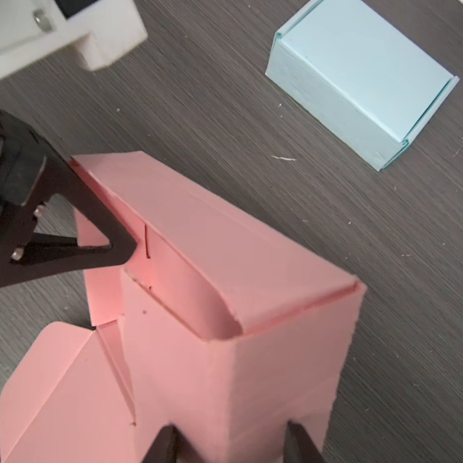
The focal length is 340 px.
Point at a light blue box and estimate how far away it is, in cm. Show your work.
Pixel: (343, 62)
Edge pixels: (289, 19), (422, 127)
Span in pixels = √((422 - 289)² + (127 - 19)²) = 171 px
Real span ≈ 15.3 cm
Depth = focal length × real span / span in pixels = 340 × 15.3 / 171 = 30.4 cm
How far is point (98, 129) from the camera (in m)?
0.304
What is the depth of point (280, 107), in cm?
33.8
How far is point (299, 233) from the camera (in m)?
0.302
